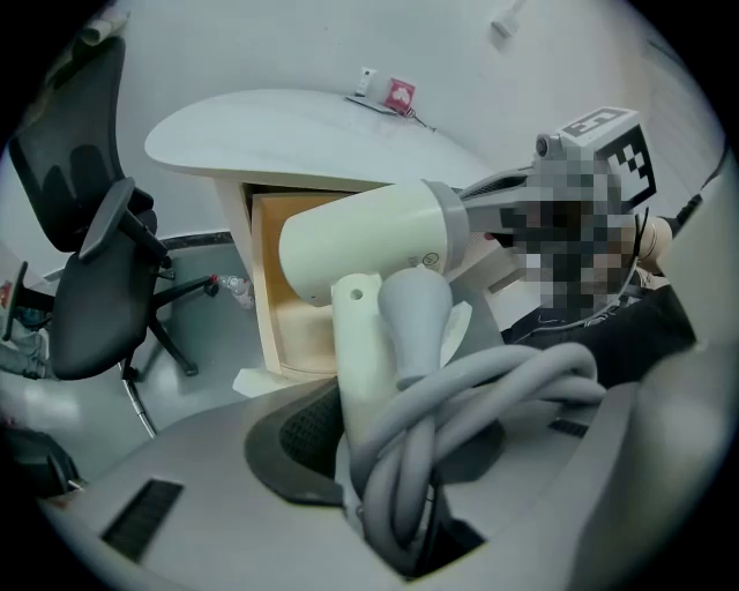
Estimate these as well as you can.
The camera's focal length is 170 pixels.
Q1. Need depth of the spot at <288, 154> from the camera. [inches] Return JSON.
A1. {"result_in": 4.5}

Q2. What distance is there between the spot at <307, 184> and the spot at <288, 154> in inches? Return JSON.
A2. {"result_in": 1.6}

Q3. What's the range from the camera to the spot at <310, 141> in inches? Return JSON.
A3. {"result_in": 5.4}

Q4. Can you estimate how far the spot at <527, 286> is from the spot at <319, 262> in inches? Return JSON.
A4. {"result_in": 96.7}

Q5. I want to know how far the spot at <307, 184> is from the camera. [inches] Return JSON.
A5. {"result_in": 4.5}

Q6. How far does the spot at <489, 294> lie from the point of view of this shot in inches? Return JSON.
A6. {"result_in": 60.0}

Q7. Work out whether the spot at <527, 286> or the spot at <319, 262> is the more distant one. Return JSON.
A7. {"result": "spot at <527, 286>"}

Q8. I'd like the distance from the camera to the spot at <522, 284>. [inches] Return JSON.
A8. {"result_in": 65.9}

